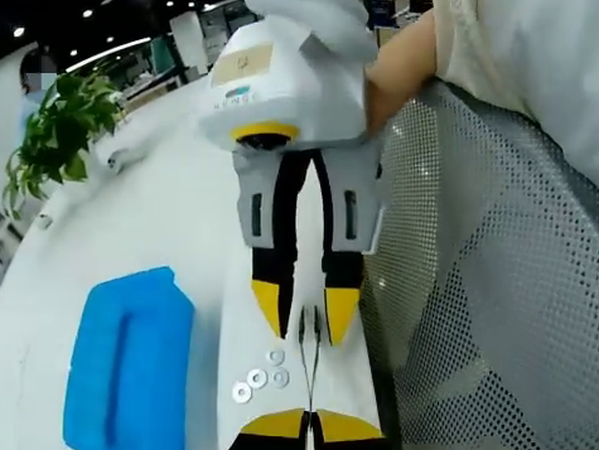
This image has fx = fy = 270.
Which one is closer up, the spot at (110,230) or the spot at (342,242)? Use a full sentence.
Between the spot at (342,242) and the spot at (110,230), the nearer to the camera turns out to be the spot at (342,242).
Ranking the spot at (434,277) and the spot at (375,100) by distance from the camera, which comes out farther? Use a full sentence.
Between the spot at (434,277) and the spot at (375,100), the one lying at greater depth is the spot at (434,277).
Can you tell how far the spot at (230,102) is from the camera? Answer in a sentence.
The distance between the camera and the spot at (230,102) comes out to 3.4 inches.
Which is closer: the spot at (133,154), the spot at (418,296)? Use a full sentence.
Of the spot at (133,154) and the spot at (418,296), the one in front from the camera's view is the spot at (418,296).
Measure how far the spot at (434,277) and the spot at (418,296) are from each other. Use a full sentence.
As the crow flies, the spot at (434,277) to the spot at (418,296) is 0.9 inches.
